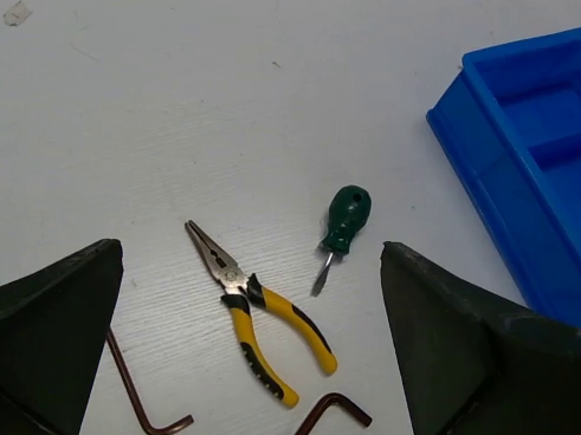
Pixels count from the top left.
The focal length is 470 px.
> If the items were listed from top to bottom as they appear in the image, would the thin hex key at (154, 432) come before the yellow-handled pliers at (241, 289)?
no
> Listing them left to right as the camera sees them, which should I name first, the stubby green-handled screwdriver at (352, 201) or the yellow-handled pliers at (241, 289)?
the yellow-handled pliers
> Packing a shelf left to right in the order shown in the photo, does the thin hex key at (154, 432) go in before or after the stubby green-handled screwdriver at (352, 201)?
before
